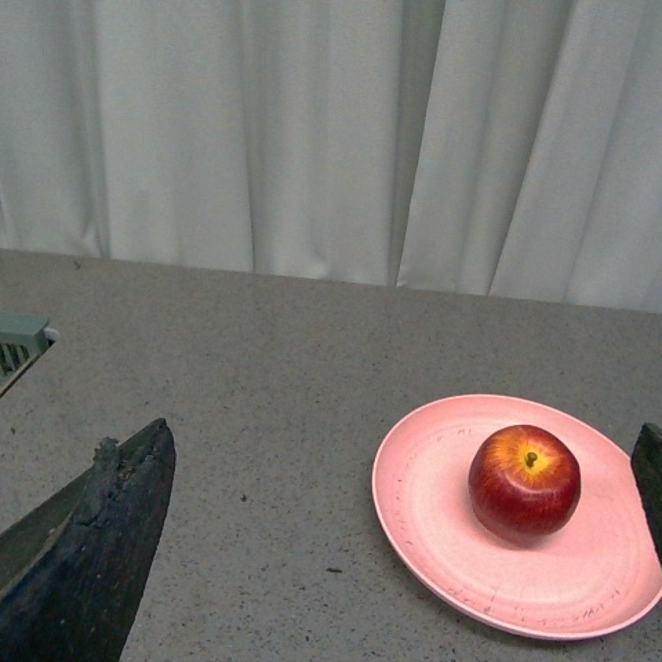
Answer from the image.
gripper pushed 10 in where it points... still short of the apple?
no
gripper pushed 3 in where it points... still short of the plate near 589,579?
yes
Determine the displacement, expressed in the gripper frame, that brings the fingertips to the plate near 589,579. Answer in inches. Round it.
right: 6, then down: 11, then forward: 7
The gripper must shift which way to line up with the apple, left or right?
right
